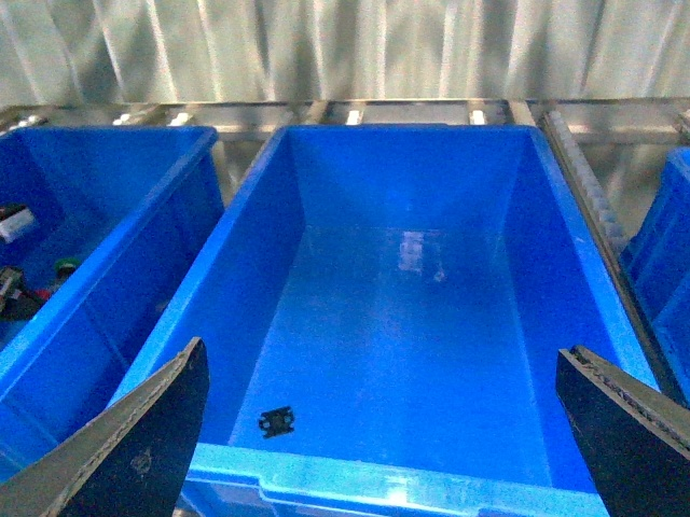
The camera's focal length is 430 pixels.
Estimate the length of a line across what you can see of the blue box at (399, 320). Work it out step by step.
True size ≈ 35.9 cm
Edge pixels: (160, 320), (628, 321)
Size in the image = √((628 - 160)² + (321 - 320)²) = 468 px
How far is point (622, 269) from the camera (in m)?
0.542
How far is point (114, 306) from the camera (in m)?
0.427
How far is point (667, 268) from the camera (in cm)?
48.2
